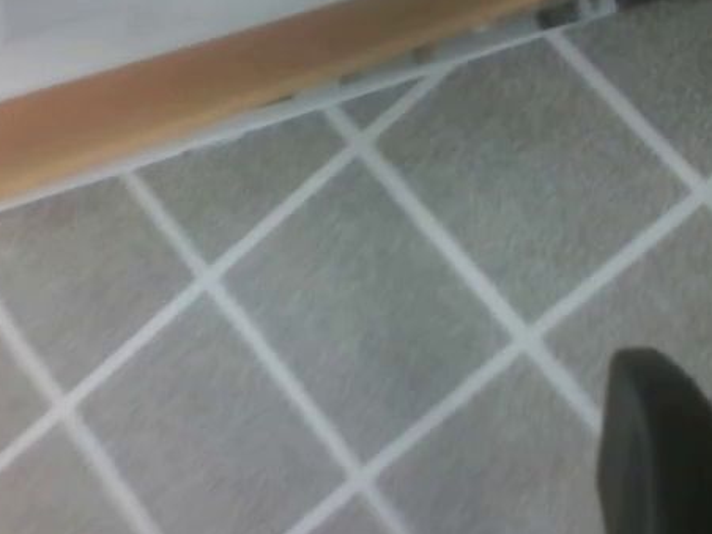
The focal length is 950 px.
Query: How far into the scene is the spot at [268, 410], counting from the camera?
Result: ~179 millimeters
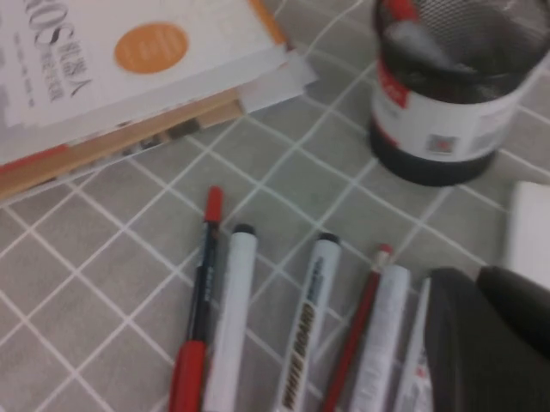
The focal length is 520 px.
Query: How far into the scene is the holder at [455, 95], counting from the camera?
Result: ~265 millimeters
